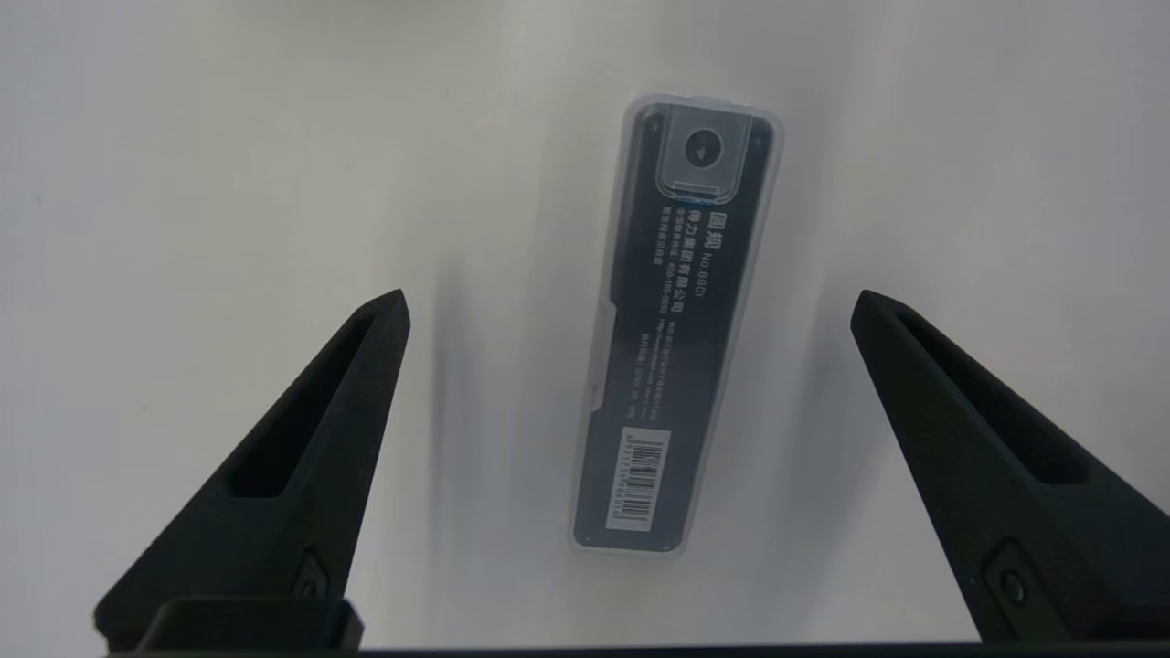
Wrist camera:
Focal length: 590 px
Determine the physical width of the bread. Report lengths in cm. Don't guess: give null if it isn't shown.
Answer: null
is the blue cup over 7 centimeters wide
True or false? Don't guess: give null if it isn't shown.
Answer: null
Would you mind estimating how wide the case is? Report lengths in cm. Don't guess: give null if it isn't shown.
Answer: 3.4 centimeters.
